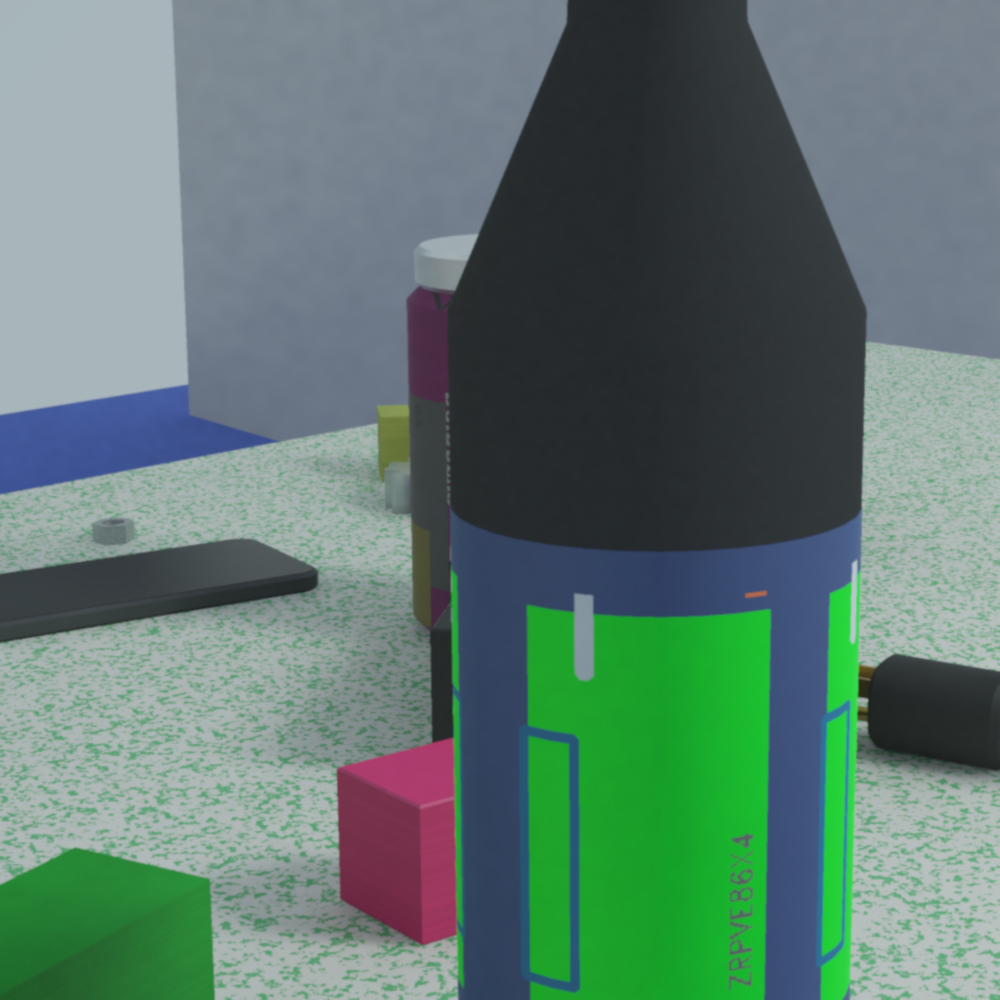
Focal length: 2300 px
What is the distance between pixel (190, 965) and pixel (559, 206), measured point to point in millimeters? Use a full sentence. The distance of pixel (190, 965) from pixel (559, 206) is about 217 millimeters.
Does the plug at pixel (933, 709) fall at a range of less than 2000 millimeters from the camera? yes
From where the camera stands, is the nut at pixel (113, 531) or pixel (559, 206) closer? Use a full sentence. Of the nut at pixel (113, 531) and pixel (559, 206), nearest the camera position is pixel (559, 206).
Estimate the distance from the camera to pixel (190, 965). Report lengths in millimeters. Use a full sentence. Seen from the camera, pixel (190, 965) lies at a depth of 520 millimeters.
